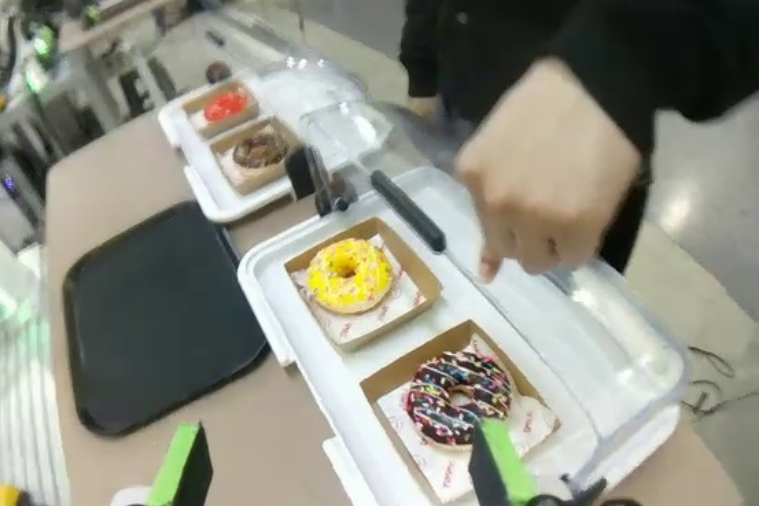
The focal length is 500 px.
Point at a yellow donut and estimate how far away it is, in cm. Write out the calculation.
Position in the image: (349, 274)
Endpoints: (308, 276), (391, 276)
Size in the image = 391 - 308 = 83 px
Real size ≈ 9.2 cm
Depth = focal length × real size / size in the image = 500 × 9.2 / 83 = 55.4 cm
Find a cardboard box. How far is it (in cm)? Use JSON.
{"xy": [369, 228], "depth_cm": 58.9}
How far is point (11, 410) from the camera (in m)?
0.744
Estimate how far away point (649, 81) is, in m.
0.205
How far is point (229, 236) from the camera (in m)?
0.675
